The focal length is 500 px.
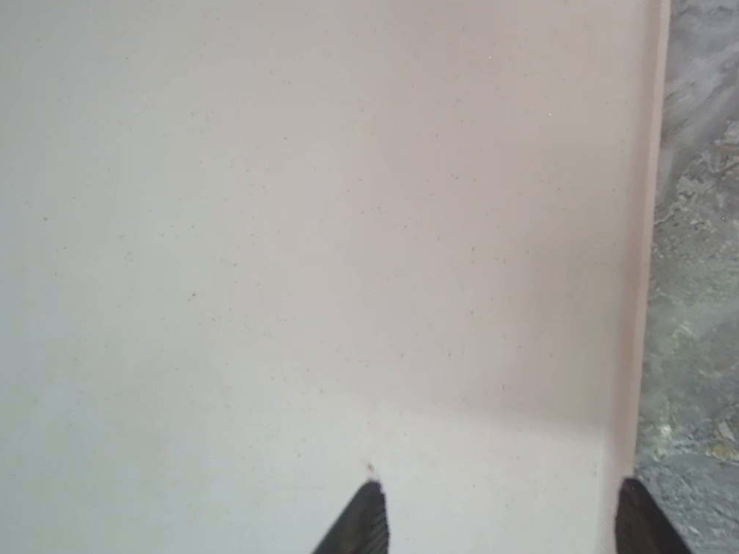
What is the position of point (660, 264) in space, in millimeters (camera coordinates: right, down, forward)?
(96, -3, 147)

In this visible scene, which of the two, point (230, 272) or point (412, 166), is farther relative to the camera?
point (230, 272)

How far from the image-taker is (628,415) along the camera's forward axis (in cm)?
14.0

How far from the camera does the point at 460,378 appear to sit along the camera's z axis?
0.172 meters

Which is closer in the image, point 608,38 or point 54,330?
point 608,38

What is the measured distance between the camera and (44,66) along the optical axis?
22.9 centimetres

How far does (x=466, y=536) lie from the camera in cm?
17.3

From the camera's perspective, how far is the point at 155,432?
0.216 metres

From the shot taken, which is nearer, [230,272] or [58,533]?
[230,272]

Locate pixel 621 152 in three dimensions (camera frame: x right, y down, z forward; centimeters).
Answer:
(8.3, -3.8, 14.7)

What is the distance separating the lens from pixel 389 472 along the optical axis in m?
0.183

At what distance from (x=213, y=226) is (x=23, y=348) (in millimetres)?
90

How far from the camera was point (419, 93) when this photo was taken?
0.566ft

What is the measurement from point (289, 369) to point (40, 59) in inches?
6.08

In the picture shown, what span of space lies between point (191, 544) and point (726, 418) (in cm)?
19.3

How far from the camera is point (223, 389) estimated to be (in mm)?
205

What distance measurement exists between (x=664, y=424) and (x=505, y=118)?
0.110m

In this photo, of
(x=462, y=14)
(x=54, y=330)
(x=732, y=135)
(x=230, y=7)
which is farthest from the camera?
(x=54, y=330)

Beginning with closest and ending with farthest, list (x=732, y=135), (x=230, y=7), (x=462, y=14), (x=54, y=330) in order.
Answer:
(x=732, y=135)
(x=462, y=14)
(x=230, y=7)
(x=54, y=330)

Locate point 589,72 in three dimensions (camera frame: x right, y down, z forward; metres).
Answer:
(0.073, -0.064, 0.150)

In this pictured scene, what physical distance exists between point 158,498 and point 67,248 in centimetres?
9.6

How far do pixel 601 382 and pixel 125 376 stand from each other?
17.6cm

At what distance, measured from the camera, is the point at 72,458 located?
0.754 feet
